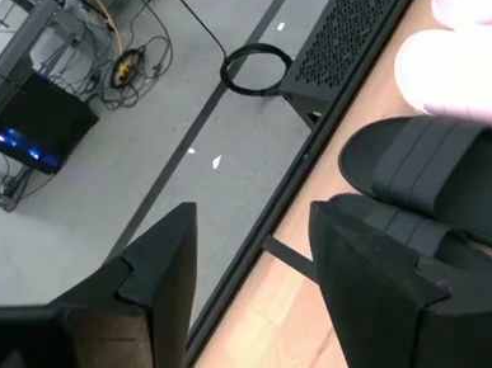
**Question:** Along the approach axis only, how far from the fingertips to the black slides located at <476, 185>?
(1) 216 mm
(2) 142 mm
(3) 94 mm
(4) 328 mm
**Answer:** (1)

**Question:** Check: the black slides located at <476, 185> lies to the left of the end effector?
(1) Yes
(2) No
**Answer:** (2)

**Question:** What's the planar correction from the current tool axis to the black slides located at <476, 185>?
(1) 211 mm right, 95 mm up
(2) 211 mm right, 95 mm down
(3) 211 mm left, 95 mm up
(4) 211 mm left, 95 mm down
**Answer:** (2)

